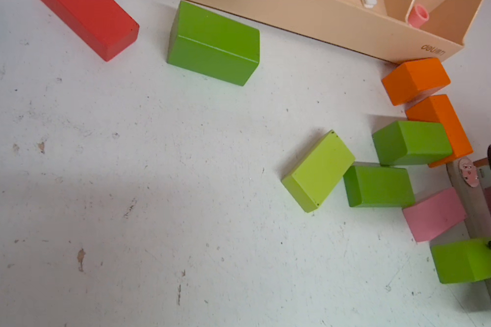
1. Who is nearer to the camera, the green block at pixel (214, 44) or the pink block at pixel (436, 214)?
the green block
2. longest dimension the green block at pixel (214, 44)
~6.1 centimetres
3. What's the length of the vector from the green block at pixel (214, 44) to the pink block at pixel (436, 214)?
~22.5 centimetres
